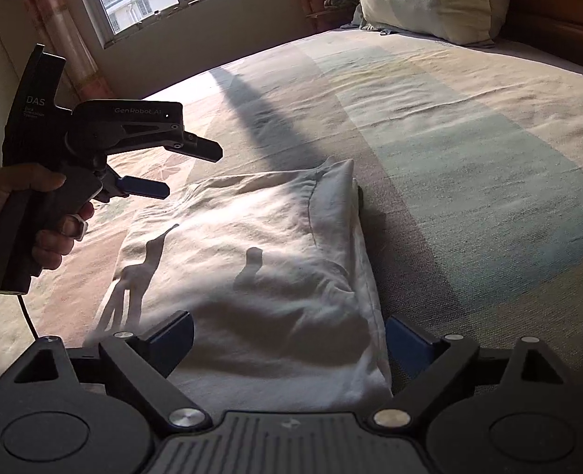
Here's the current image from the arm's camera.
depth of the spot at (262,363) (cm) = 19.5
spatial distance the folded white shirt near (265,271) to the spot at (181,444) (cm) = 18.7
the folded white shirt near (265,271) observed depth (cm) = 23.6
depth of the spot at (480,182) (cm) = 27.0
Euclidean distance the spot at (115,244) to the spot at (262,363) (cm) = 28.5
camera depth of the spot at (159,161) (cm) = 58.2
